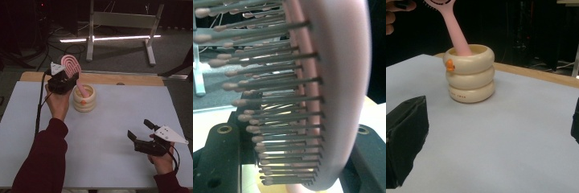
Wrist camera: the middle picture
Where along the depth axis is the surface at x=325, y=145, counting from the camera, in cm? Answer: About 6.5 centimetres.
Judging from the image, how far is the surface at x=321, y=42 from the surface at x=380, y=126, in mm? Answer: About 465 millimetres.
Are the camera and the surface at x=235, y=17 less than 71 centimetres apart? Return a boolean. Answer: False
